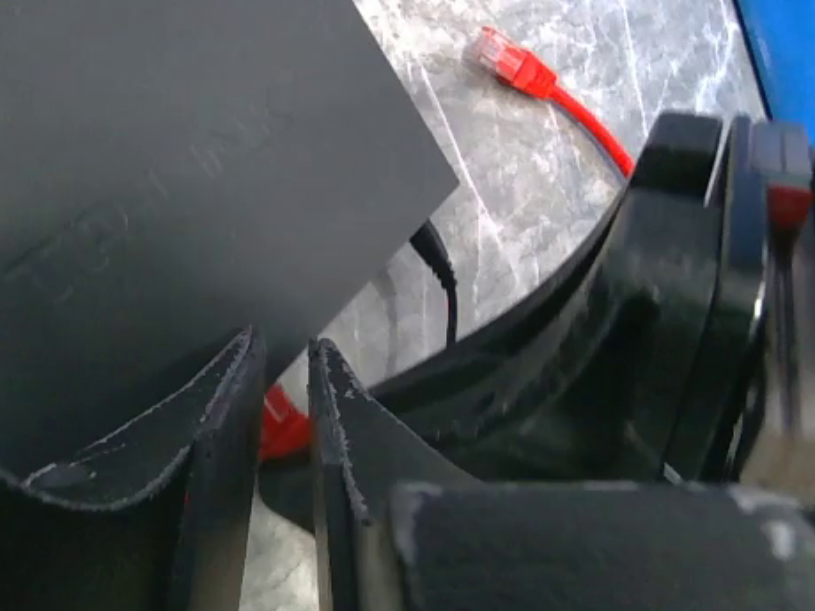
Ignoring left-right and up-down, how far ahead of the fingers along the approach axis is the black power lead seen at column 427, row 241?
The approach depth from the fingertips to the black power lead seen at column 427, row 241 is about 5.7 centimetres.
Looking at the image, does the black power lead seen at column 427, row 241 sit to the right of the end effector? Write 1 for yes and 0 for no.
1
